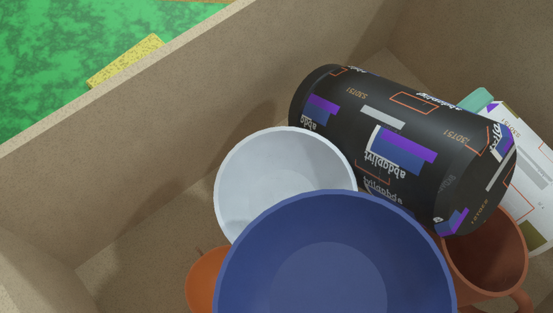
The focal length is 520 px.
the spot at [428, 25] depth beyond the jar at [409, 146] = 184mm
the spot at [188, 171] depth beyond the spot at [60, 142] = 167mm
the jar at [409, 146] to the spot at [60, 142] straight line = 201mm
the spot at [254, 129] or the spot at [104, 211] in front = The spot at [104, 211]
